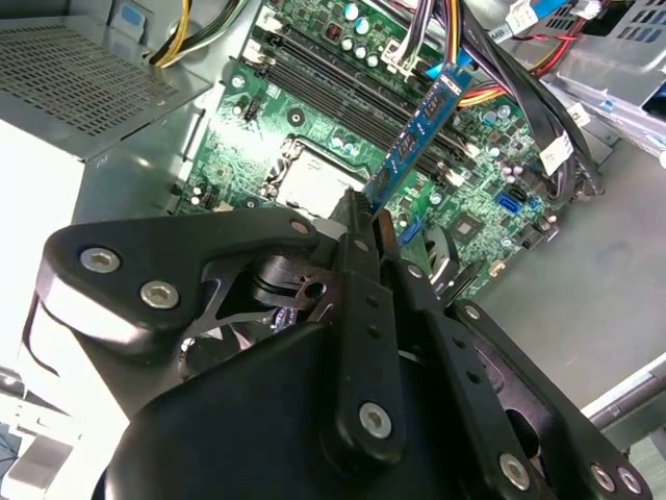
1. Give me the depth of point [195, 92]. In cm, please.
25.6cm
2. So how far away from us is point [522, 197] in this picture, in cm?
28.4cm
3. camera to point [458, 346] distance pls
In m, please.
0.097m
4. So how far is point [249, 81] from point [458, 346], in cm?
23.0cm
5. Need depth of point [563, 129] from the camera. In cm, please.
20.6cm
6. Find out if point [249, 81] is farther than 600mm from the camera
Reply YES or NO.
NO
